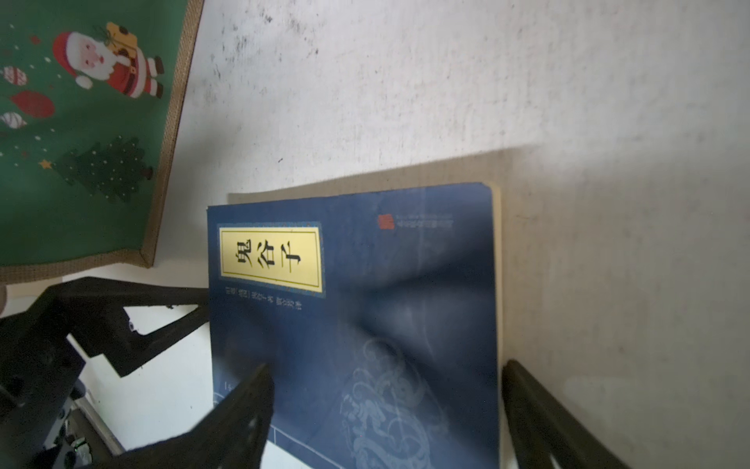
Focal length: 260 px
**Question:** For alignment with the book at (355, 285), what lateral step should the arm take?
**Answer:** The lateral move that lines the hand up with the book at (355, 285) is 0.5 inches to the left.

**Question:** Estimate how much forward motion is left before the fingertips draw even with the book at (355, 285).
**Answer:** To be level with the book at (355, 285), the gripper must still advance 1.5 inches.

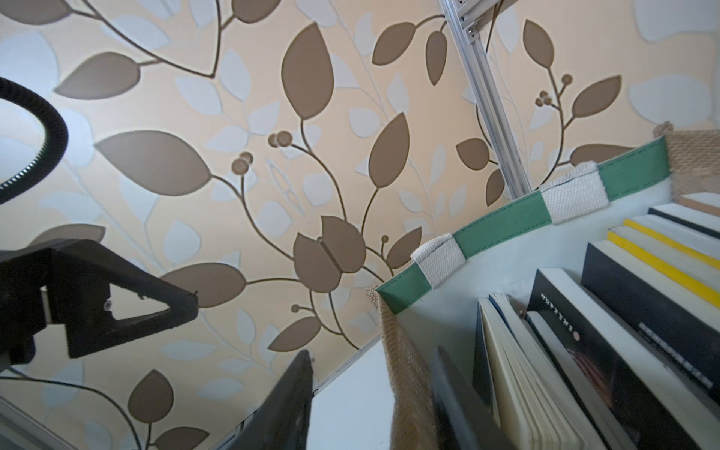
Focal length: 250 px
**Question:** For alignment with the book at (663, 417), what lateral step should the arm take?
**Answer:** The lateral move that lines the hand up with the book at (663, 417) is 5.4 inches to the right.

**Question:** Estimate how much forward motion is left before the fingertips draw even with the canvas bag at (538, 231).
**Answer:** To be level with the canvas bag at (538, 231), the gripper must still advance 4.6 inches.

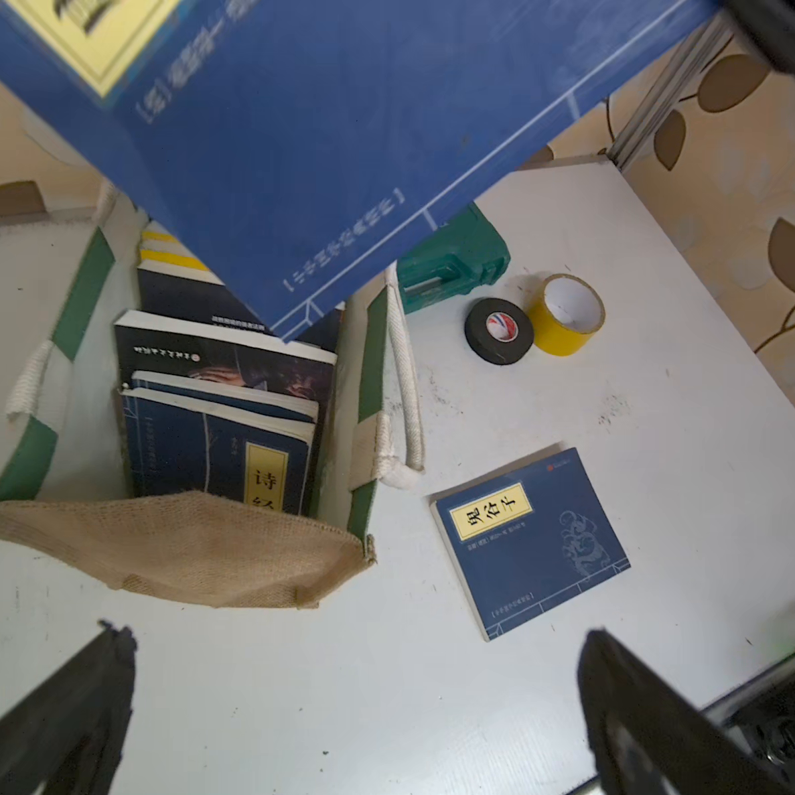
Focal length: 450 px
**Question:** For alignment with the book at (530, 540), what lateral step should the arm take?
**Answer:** The lateral move that lines the hand up with the book at (530, 540) is 7.2 inches to the right.

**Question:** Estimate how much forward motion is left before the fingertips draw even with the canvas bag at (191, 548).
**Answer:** To be level with the canvas bag at (191, 548), the gripper must still advance 4.8 inches.

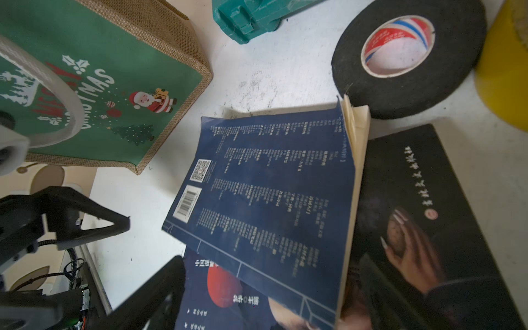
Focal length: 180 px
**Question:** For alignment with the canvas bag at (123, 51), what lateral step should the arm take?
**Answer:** The lateral move that lines the hand up with the canvas bag at (123, 51) is 6.9 inches to the left.

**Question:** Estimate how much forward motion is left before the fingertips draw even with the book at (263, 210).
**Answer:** To be level with the book at (263, 210), the gripper must still advance 2.1 inches.

